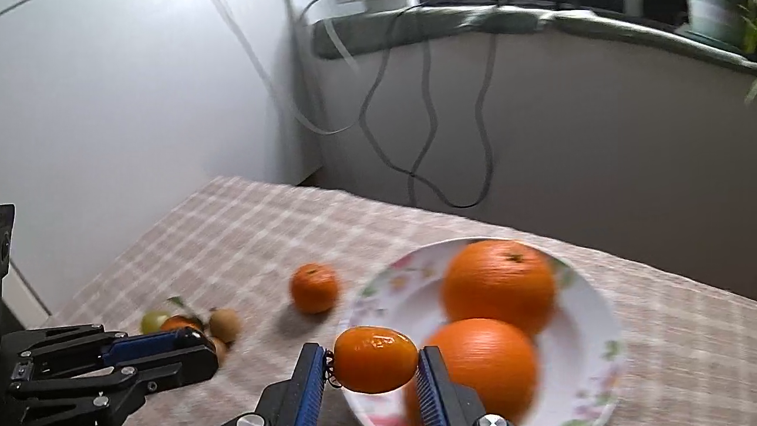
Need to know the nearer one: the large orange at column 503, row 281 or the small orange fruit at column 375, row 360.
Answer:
The small orange fruit is closer.
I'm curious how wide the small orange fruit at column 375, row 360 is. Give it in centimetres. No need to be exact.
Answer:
roughly 3 cm
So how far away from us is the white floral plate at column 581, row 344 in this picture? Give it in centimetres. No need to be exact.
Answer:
Approximately 20 cm.
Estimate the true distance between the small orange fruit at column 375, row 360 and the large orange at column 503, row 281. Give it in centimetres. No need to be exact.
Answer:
About 11 cm.
